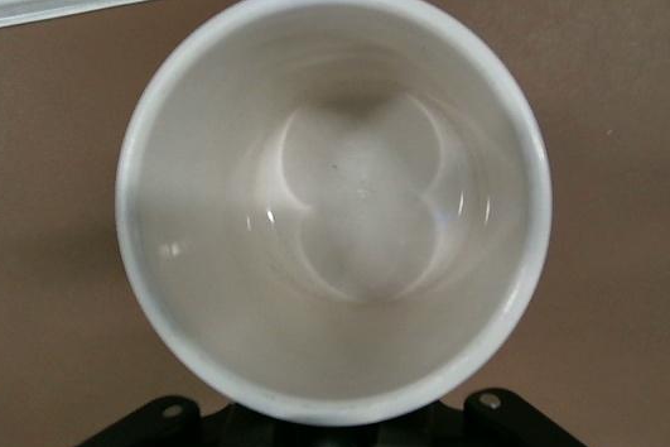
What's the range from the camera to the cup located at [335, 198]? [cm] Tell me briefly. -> Estimated at 19.8 cm.
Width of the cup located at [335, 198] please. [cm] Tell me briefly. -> Something like 9.1 cm.
